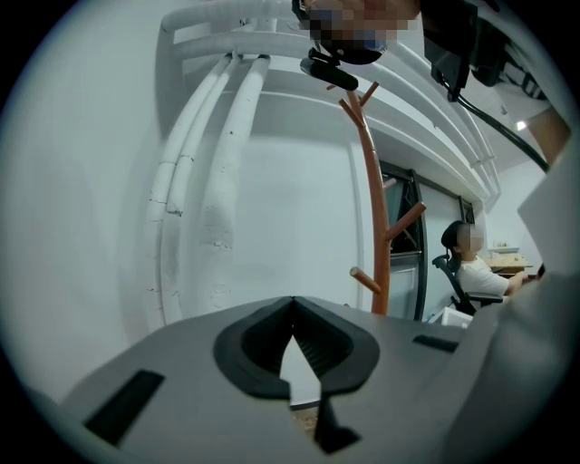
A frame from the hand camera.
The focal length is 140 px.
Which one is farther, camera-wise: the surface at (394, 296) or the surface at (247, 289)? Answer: The surface at (394, 296)
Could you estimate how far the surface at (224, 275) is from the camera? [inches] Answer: 11.2 inches
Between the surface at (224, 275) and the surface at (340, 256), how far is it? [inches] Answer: 18.4 inches
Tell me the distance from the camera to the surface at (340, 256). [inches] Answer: 22.6 inches
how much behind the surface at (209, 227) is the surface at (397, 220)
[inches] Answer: 37.5 inches
